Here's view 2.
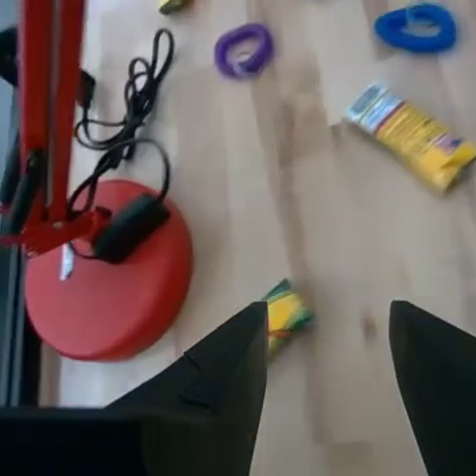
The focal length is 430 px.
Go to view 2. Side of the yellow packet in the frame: right.
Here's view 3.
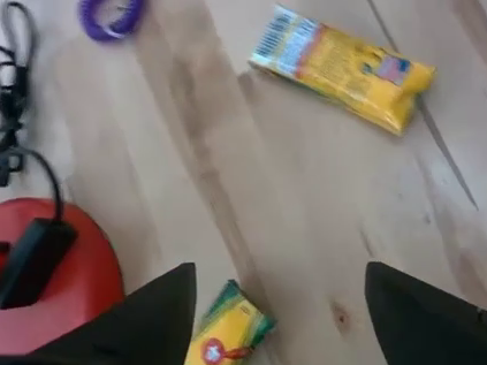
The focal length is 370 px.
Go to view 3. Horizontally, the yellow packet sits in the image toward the right.
